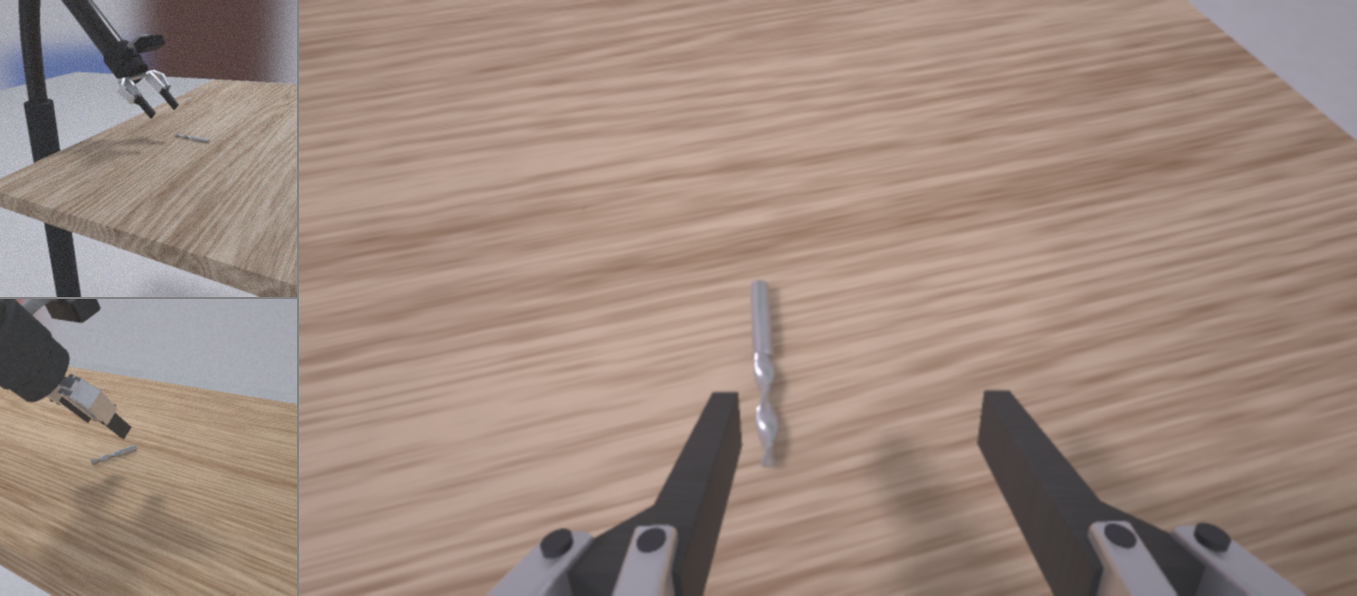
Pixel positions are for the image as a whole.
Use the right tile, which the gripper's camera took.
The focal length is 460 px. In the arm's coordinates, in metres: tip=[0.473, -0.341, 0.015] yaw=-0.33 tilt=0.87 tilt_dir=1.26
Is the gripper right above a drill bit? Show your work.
Drill bit: pixel (764, 368)
Where the gripper would land if lowered vertically: (853, 466)
Gap right in the image ≈ -0.037 m
Gap up in the image ≈ 0.039 m
Image right, in the arm's axes = (cos(yaw), sin(yaw)) = (cos(-0.33), sin(-0.33)) = (0.946, -0.324)
Image up, in the arm's axes = (-sin(yaw), cos(yaw)) = (0.324, 0.946)
Move = gap right · image right + gap up · image up = -0.037 · (0.946, -0.324) + 0.039 · (0.324, 0.946) = (-0.022, 0.049) m
New position = tip + move = (0.473, -0.341) + (-0.022, 0.049) = (0.451, -0.292) m
Length of the move = √((-0.022)² + 0.049²) = 0.054 m
Lined up (within 0.02 m)? 0.054 ≥ 0.02, so no
